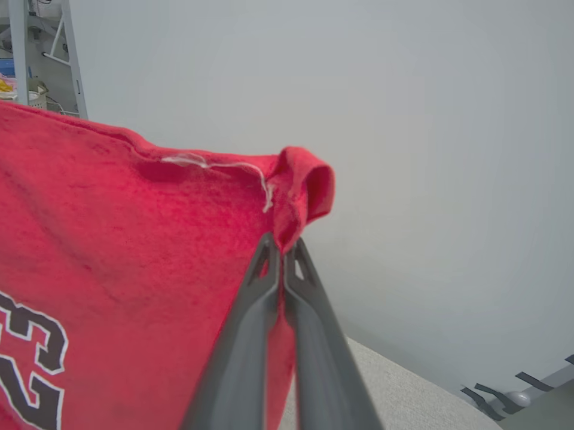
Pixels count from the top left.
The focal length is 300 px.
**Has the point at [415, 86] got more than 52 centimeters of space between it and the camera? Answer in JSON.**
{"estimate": false}

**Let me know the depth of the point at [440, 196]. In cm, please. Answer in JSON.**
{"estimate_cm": 46.0}

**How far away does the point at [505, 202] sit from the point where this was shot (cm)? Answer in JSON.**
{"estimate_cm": 42.6}

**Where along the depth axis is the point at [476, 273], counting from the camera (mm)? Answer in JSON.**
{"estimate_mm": 497}

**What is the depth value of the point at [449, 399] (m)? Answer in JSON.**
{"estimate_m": 0.423}

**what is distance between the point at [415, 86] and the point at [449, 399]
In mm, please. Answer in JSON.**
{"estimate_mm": 440}

